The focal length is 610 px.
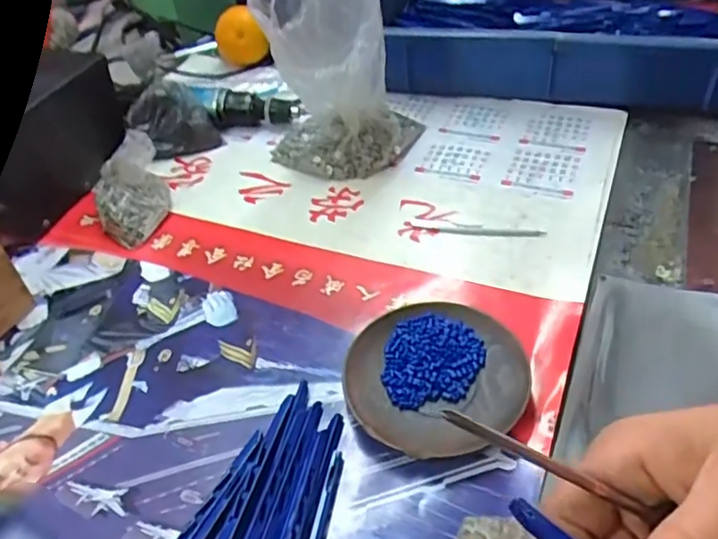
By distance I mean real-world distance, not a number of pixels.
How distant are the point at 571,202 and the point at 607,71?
6.19 inches

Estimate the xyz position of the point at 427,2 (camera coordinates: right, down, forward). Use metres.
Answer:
(0.090, -0.350, 0.795)

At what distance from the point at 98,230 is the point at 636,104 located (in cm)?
53.2

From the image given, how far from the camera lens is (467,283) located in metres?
0.460

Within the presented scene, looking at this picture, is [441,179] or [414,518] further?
[441,179]

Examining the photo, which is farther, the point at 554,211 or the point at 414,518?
the point at 554,211

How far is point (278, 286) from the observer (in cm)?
48.0

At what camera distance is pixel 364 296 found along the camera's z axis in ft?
1.515

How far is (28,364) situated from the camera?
440 mm

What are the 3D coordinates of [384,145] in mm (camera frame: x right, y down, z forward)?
(25, -119, 586)

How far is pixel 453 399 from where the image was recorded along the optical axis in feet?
1.253

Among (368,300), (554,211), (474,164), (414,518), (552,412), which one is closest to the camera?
(414,518)

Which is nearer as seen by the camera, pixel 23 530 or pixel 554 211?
pixel 23 530

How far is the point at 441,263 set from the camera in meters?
0.476

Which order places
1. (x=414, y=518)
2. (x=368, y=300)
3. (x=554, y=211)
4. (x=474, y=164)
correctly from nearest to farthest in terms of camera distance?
1. (x=414, y=518)
2. (x=368, y=300)
3. (x=554, y=211)
4. (x=474, y=164)

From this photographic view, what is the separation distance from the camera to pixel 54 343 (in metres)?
0.452

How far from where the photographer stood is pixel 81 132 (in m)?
0.580

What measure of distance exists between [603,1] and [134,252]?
63.8 centimetres

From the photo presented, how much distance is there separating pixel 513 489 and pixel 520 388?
61 mm

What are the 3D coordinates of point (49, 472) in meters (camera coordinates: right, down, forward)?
(-0.192, 0.126, 0.376)

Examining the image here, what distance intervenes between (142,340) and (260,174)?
0.697 feet

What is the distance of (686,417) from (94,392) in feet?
1.184

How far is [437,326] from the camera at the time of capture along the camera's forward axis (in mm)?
417
